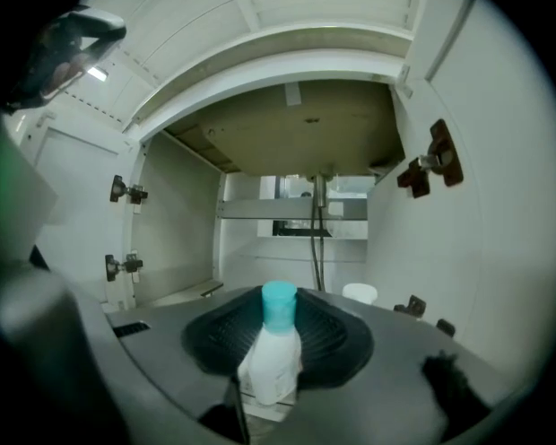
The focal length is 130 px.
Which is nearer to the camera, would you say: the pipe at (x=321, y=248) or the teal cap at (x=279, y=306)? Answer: teal cap
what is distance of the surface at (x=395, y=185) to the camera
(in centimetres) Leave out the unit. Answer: 17.1
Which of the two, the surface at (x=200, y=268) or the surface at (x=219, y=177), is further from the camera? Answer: surface at (x=219, y=177)
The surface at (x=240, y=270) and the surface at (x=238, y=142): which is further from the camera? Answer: surface at (x=240, y=270)
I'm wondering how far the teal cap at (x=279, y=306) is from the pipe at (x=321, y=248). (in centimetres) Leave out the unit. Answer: 39.1
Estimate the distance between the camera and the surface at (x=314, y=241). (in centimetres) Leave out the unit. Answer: 48.5
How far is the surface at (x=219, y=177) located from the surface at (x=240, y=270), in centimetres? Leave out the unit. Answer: 46.6
